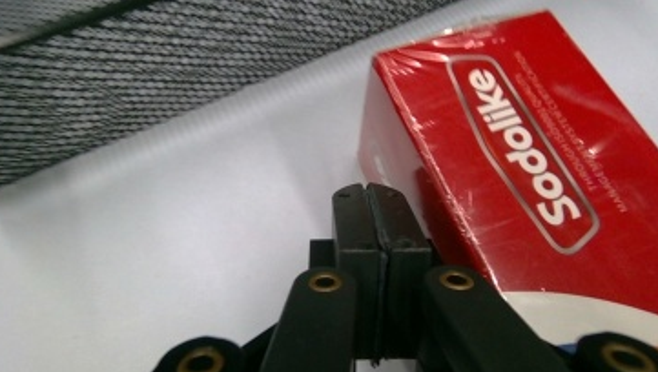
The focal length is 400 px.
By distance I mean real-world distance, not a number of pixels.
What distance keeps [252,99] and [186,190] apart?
1.77 inches

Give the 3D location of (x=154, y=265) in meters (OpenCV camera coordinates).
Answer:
(-0.059, 0.027, 0.132)

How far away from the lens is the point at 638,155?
0.290ft

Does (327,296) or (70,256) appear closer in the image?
(327,296)

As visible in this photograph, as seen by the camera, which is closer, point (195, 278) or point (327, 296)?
point (327, 296)

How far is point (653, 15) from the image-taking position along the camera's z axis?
0.578 feet

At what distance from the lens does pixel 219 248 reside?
135 mm

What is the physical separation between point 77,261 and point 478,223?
12.8 centimetres

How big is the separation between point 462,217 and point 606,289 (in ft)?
0.098

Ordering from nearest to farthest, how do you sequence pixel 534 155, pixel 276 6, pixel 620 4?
pixel 534 155 → pixel 276 6 → pixel 620 4

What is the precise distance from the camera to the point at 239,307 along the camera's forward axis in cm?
12.7

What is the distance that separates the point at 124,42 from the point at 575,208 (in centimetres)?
11.7

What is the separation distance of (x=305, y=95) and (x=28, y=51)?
0.090 meters

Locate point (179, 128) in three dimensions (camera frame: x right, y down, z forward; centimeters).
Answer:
(-5.8, -2.2, 15.4)

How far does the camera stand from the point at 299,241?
0.135 metres

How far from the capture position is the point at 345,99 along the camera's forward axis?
15.9cm

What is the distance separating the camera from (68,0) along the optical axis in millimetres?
184

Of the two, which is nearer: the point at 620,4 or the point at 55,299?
the point at 55,299

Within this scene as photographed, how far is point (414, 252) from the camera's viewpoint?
0.243ft

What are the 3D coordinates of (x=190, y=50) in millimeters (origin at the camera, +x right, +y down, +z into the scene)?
(-42, -41, 120)

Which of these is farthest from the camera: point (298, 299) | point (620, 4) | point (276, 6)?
point (620, 4)

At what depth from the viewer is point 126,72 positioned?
116 mm

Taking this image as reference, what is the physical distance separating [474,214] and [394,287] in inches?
0.93
